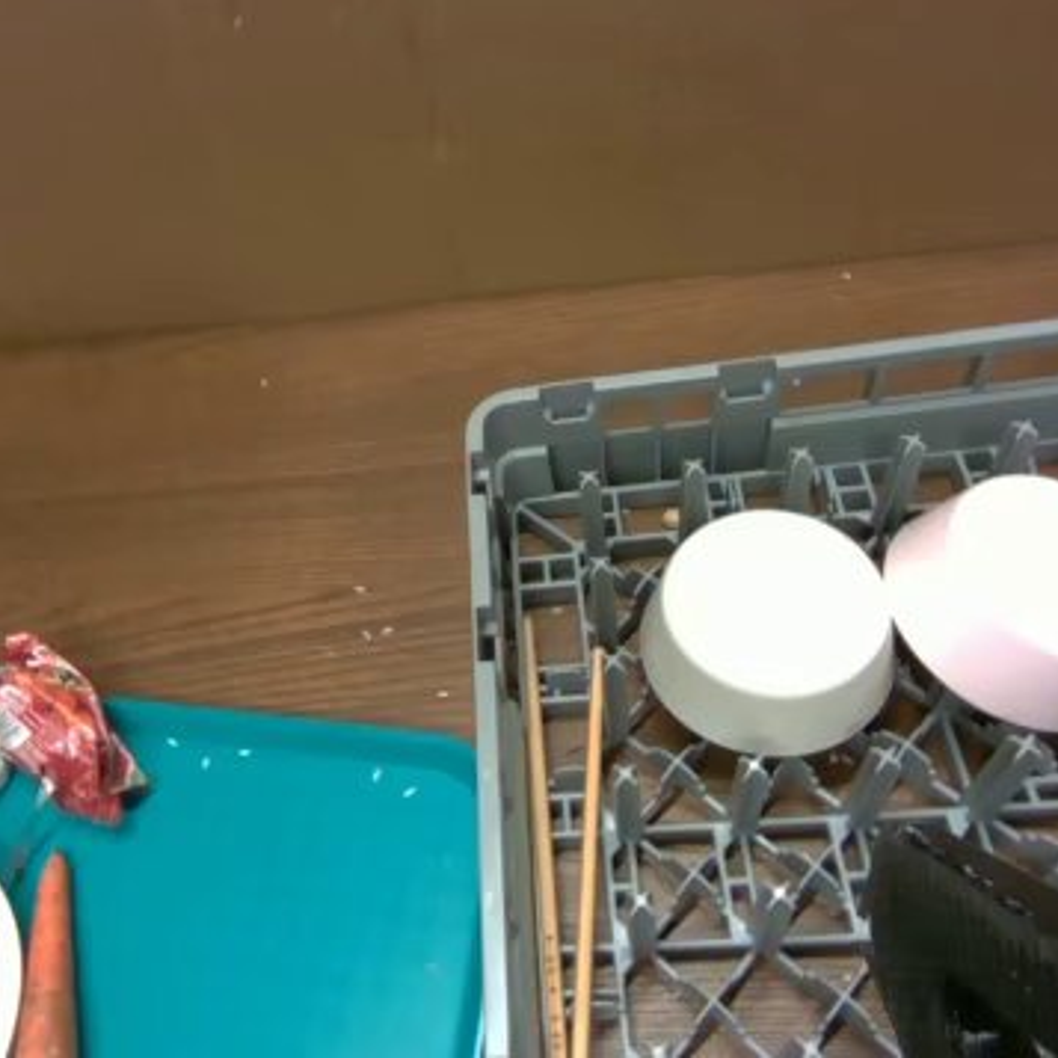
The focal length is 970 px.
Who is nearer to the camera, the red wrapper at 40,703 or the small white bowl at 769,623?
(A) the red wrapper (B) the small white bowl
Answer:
(B) the small white bowl
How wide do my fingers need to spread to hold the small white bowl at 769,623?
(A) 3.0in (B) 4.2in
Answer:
(B) 4.2in
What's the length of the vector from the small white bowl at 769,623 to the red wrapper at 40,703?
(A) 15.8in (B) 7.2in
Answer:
(A) 15.8in
